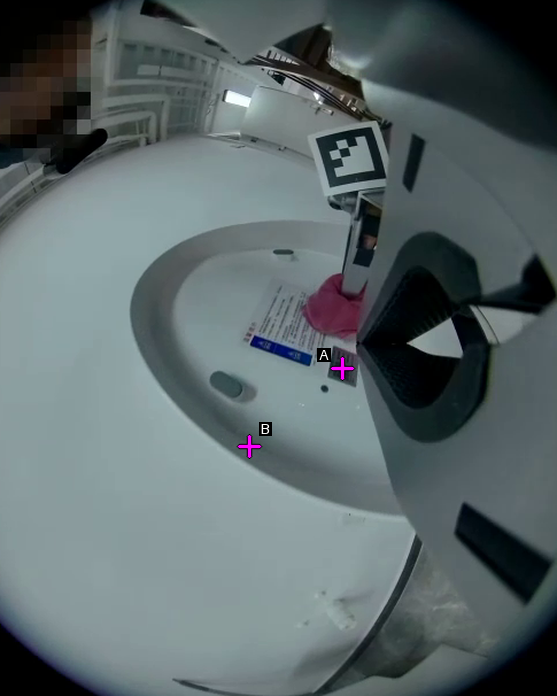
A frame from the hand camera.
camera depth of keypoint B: 5.7 inches
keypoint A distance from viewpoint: 8.5 inches
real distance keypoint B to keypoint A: 5.7 inches
